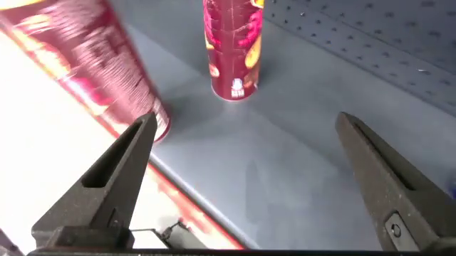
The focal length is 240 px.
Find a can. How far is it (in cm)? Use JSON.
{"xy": [68, 32], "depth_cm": 14.7}
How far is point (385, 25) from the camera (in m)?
0.287
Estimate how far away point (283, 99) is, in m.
0.338
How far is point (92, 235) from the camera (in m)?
0.064
